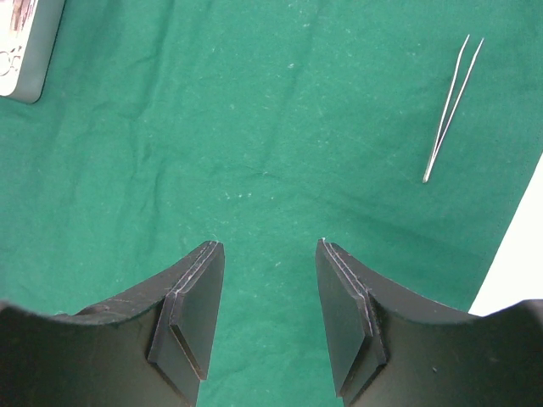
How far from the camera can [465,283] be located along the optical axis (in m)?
0.267

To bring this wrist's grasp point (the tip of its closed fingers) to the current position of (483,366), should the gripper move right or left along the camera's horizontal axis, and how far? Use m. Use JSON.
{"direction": "right", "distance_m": 0.029}

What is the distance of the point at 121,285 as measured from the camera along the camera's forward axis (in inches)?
13.22

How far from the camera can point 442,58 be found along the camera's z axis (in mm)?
272

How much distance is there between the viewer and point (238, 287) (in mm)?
309

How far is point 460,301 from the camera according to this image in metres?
0.268

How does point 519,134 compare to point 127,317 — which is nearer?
point 127,317

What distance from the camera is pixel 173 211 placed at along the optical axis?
1.062ft

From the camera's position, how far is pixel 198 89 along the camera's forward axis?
0.318m

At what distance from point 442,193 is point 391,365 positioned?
0.243 metres

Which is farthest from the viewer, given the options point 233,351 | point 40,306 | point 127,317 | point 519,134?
point 40,306

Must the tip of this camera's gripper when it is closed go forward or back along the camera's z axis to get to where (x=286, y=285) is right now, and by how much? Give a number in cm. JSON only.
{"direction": "forward", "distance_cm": 15.0}

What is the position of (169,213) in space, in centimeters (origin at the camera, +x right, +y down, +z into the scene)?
(-9.8, 1.1, 32.4)

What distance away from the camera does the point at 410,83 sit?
0.277 m

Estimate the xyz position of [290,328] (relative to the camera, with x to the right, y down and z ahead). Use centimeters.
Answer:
(1.9, 11.3, 29.9)

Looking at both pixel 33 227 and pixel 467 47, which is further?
pixel 33 227

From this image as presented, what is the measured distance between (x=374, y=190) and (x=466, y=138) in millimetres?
83

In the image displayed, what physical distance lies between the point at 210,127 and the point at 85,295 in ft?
0.716

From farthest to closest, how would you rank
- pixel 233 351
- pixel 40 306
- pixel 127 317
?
1. pixel 40 306
2. pixel 233 351
3. pixel 127 317

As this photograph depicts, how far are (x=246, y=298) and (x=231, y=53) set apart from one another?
8.97 inches

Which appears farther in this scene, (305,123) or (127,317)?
(305,123)

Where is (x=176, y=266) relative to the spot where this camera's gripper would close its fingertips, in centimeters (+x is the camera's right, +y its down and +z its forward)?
(-2.7, 0.2, -4.3)

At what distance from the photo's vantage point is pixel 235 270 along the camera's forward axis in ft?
1.017

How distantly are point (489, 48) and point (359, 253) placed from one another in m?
0.196

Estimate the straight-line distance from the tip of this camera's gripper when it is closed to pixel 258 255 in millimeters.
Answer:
159

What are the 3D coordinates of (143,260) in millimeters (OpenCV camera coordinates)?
(-125, 58, 330)

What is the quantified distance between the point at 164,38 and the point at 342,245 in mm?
261
